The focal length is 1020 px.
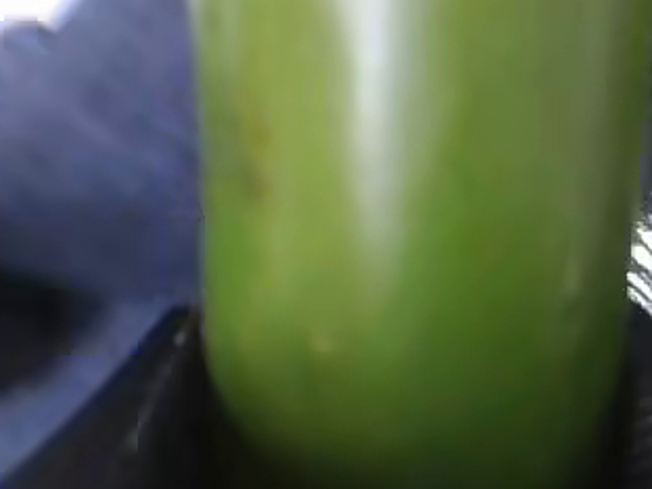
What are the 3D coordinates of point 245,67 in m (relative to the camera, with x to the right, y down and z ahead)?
(-0.006, -0.014, 0.081)

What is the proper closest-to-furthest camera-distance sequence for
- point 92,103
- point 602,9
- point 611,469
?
point 602,9 → point 611,469 → point 92,103

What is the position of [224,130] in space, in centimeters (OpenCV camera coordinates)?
(-0.8, -0.9, 8.6)

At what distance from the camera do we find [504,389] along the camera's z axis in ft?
0.275

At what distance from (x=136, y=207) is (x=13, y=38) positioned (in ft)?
0.088

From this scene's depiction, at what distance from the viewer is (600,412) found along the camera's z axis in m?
0.093

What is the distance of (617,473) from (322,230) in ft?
0.132

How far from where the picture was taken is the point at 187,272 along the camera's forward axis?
0.153 metres

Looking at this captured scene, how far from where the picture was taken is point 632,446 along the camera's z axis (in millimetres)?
94

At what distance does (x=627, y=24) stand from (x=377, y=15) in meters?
0.021

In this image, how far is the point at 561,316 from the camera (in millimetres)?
84

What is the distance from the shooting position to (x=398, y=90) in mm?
75

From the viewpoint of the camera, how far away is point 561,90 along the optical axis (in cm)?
7.7

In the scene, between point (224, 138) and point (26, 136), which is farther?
point (26, 136)

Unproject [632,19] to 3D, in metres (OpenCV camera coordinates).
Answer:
(0.025, -0.018, 0.080)

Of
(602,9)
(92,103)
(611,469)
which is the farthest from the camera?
(92,103)

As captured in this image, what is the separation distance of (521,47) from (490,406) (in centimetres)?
2.9

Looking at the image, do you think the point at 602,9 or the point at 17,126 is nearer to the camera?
the point at 602,9

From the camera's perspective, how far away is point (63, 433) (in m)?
0.091

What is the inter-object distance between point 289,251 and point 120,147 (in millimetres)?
58

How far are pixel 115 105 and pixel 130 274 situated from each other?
0.032 meters

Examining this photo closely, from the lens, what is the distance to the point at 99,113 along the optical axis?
5.20 inches

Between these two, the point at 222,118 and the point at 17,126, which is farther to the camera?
the point at 17,126
